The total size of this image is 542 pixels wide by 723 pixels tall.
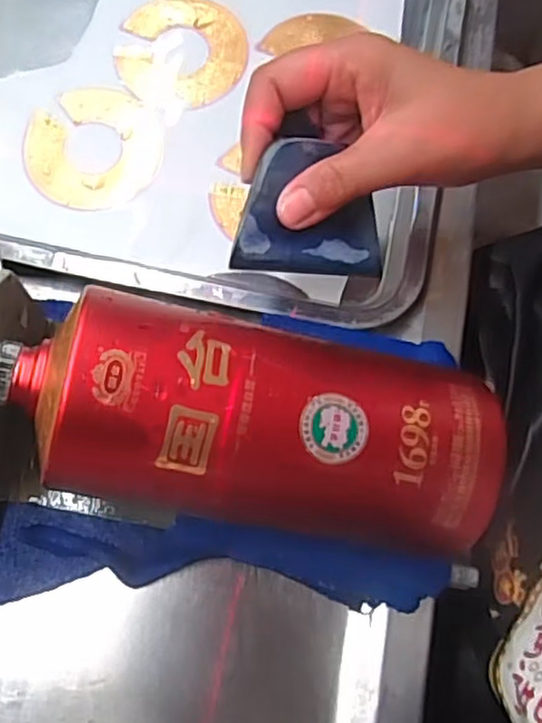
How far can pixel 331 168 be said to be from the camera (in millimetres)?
294

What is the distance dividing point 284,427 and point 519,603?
16.5 cm

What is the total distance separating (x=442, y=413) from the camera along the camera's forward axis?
0.271 metres

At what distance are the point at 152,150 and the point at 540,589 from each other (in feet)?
1.033

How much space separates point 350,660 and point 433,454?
14.5 cm

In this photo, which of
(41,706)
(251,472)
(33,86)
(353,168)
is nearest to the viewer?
(251,472)

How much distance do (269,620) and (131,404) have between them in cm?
17.7

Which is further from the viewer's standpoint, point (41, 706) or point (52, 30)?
point (52, 30)

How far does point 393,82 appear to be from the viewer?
292 mm

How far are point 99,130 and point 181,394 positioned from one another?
24.0 cm

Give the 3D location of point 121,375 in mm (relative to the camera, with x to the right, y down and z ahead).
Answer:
(-53, 5, 231)

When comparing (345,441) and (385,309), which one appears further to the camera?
(385,309)

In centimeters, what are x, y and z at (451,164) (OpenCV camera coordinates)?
(7.6, -8.5, 30.1)

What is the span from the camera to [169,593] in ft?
1.139

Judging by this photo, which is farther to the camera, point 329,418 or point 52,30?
point 52,30

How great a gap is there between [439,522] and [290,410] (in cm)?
7.7

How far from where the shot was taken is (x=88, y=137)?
404 millimetres

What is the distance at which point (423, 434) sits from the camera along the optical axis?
264 mm

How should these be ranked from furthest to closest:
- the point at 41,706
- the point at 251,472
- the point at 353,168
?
1. the point at 41,706
2. the point at 353,168
3. the point at 251,472

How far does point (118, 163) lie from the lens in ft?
1.316

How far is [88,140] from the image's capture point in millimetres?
404

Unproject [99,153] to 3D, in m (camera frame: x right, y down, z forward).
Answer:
(-0.105, -0.127, 0.402)

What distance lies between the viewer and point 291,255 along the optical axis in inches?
12.28
